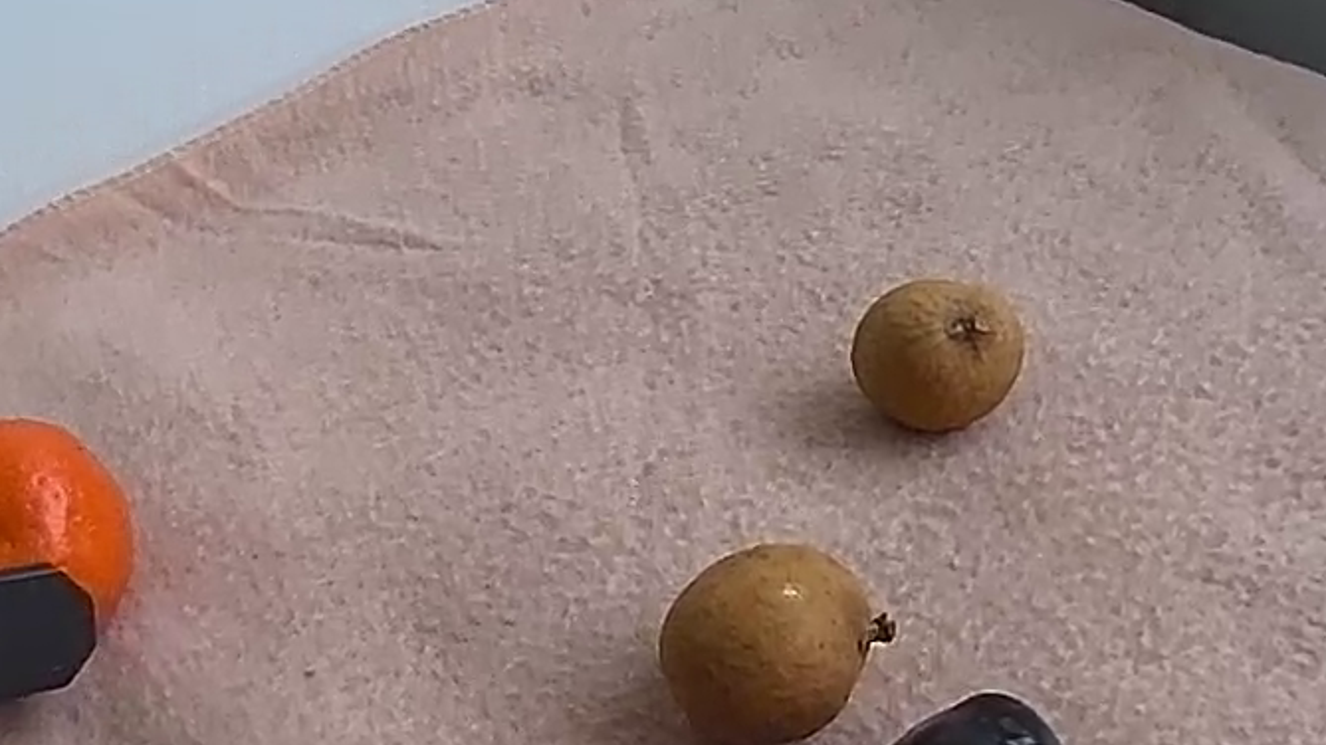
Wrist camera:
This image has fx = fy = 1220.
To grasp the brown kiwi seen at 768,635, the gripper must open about three centimetres.
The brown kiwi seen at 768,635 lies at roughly fifteen centimetres from the camera.
